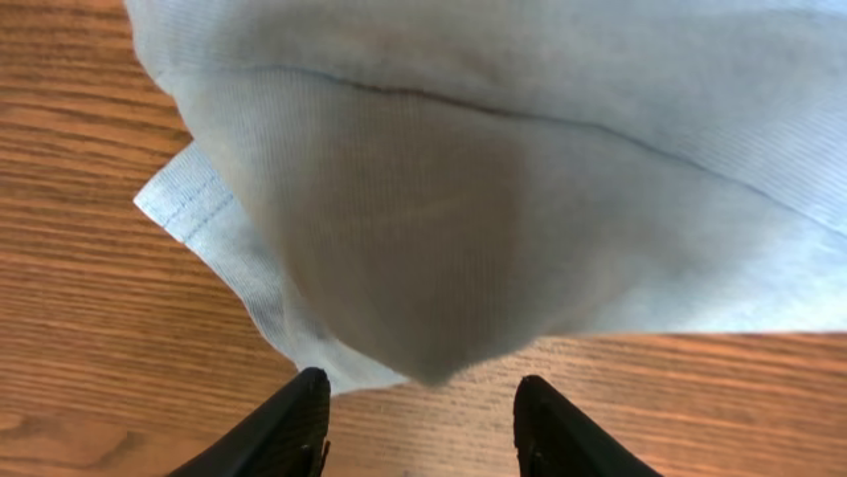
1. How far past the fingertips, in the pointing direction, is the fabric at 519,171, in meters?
0.020 meters.
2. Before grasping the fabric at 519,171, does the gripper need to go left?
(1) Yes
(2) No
(2)
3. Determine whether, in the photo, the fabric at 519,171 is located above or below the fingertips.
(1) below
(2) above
(2)
